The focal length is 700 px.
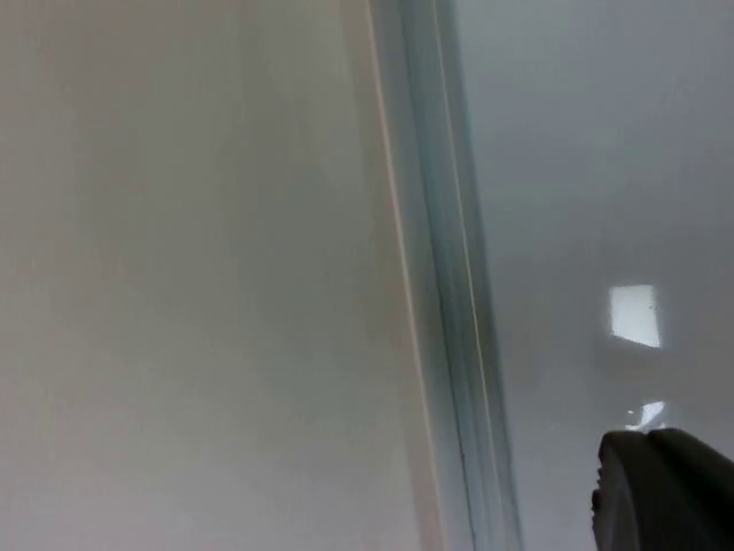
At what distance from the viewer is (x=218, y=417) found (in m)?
0.154

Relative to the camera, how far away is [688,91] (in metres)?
0.154

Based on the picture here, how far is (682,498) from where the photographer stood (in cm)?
9.3

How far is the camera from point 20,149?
14.8 centimetres

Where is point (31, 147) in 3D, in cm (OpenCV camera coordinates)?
(-7.1, -2.9, 14.8)

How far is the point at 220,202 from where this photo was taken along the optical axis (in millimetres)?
151

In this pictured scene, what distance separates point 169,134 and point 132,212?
1.8cm

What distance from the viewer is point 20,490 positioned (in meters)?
0.152

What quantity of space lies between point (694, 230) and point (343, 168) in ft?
0.257

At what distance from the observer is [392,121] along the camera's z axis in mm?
151

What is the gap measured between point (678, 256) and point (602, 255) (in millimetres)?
17

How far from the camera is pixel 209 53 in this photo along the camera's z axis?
14.9cm

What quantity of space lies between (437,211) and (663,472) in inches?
2.88

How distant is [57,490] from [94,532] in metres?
0.012

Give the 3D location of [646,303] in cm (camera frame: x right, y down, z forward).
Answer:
(6.1, 0.3, 15.7)

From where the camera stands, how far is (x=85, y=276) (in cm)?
15.0

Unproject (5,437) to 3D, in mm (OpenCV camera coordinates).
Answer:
(-78, 32, 152)

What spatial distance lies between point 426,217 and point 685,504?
8.1cm
